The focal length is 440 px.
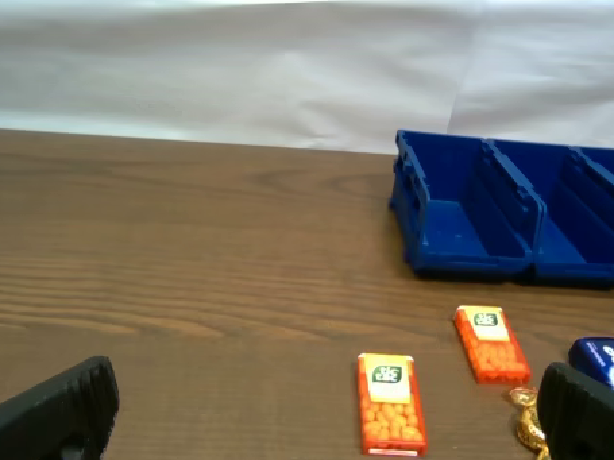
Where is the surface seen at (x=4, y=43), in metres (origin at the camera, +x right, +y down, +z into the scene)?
(-0.378, -0.233, 0.551)

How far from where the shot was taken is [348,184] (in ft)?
1.784

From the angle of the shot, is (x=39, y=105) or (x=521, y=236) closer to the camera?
(x=521, y=236)

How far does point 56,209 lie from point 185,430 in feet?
0.969

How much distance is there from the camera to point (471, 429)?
274mm

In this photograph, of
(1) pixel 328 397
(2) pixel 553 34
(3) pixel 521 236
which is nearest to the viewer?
(1) pixel 328 397

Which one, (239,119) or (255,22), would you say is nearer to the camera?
(255,22)

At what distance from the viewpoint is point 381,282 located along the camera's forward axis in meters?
0.389

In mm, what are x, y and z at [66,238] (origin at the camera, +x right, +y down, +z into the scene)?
(-223, 8, 410)

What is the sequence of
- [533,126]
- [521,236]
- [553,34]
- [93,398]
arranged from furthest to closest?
1. [533,126]
2. [553,34]
3. [521,236]
4. [93,398]

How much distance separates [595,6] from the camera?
0.503 m

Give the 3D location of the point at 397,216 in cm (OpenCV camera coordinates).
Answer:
(10.1, -1.5, 48.7)

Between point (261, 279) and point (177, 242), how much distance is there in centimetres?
9.6

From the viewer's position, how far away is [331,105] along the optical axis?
22.88 inches

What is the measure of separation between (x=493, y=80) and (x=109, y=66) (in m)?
0.494

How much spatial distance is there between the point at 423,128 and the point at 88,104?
455 millimetres

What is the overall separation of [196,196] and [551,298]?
37.3 centimetres

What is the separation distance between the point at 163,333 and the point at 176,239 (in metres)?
0.120

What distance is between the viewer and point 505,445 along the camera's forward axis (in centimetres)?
26.6

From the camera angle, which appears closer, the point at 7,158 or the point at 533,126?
the point at 7,158

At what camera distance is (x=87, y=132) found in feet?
2.014

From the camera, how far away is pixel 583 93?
56.7cm

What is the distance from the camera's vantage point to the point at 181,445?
0.833 ft
